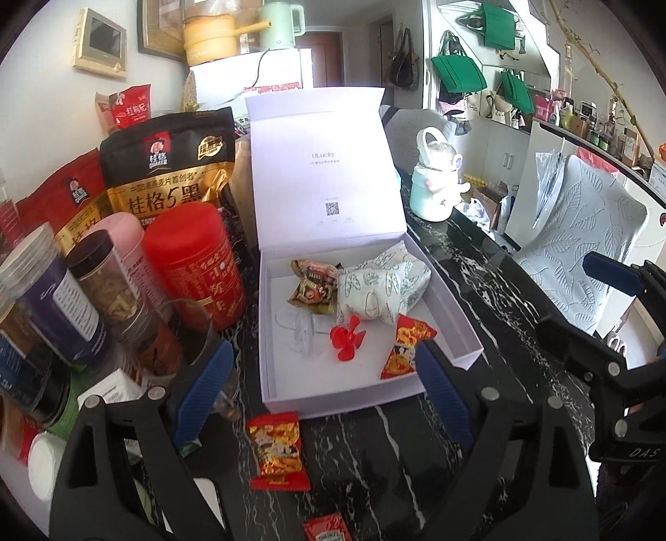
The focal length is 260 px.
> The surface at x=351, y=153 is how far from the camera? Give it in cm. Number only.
37.5
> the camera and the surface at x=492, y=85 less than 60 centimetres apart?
no
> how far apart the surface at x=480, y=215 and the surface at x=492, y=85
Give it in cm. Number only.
133.5
